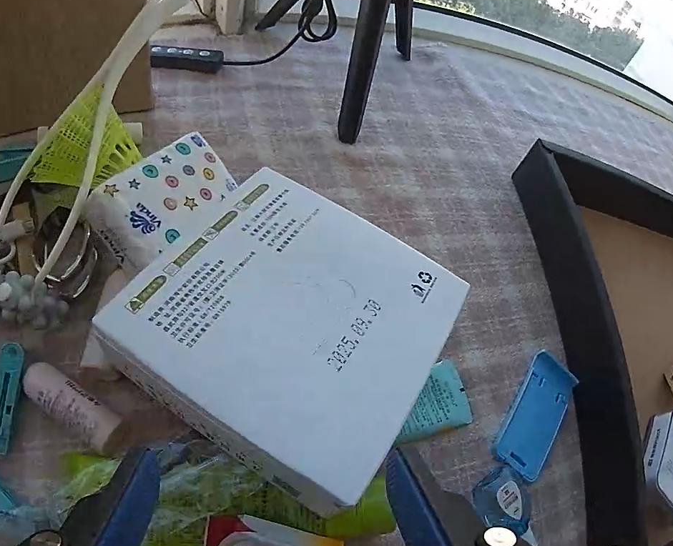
d(point x=16, y=224, point x=503, y=296) (centimeters) ... 29
d(point x=40, y=359, point x=562, y=213) (centimeters) ... 33
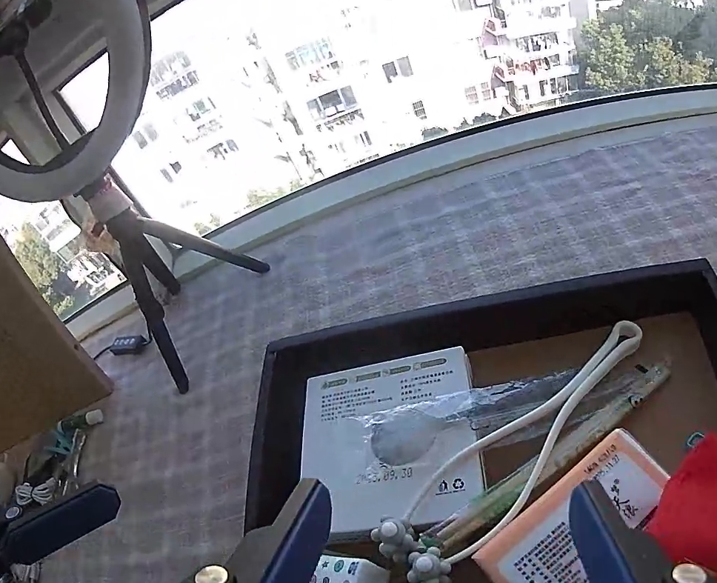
d(point x=123, y=391, point x=300, y=414) (centimeters) ... 27
d(point x=130, y=227, point x=90, y=582) (centimeters) ... 35
